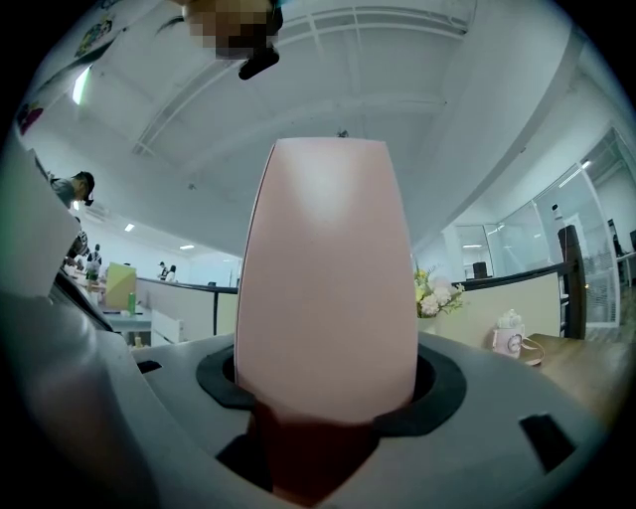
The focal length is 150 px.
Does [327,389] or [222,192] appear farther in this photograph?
[222,192]

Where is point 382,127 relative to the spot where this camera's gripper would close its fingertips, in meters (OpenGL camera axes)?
(0.978, 2.201, -1.924)

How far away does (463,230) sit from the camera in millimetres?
2645

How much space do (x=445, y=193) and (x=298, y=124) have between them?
2778 mm

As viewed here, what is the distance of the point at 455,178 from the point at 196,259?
714.6 centimetres

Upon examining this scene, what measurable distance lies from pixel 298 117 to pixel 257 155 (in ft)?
3.614

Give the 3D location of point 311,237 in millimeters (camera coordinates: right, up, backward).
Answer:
(-6, 7, -62)

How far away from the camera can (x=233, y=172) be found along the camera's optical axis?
8.996ft

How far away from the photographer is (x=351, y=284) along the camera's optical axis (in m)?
0.055

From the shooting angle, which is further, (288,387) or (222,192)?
(222,192)

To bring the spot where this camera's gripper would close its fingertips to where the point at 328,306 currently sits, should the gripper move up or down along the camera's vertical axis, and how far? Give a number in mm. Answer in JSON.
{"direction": "up", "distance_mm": 33}

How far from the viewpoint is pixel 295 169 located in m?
0.074

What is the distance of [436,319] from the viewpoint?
32.5 centimetres

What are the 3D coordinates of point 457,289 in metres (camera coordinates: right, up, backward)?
(0.324, -0.090, -0.291)

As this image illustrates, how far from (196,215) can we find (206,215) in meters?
0.255

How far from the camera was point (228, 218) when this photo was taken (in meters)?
3.677

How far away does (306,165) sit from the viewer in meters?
0.074

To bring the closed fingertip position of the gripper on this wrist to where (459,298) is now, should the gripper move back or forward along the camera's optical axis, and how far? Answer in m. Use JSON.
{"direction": "forward", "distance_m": 0.164}

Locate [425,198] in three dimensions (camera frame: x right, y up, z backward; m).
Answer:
(2.180, 1.191, -2.794)

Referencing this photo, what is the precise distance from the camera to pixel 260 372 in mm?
44

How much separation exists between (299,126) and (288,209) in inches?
114.09

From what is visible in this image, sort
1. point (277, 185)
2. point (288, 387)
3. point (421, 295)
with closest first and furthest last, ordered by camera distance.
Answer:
point (288, 387)
point (277, 185)
point (421, 295)

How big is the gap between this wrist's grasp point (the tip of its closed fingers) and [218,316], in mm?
755

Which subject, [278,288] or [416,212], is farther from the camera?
[416,212]

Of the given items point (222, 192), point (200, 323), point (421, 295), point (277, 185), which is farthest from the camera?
point (222, 192)

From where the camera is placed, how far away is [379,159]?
0.249 ft

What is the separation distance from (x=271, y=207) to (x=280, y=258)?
0.087 ft
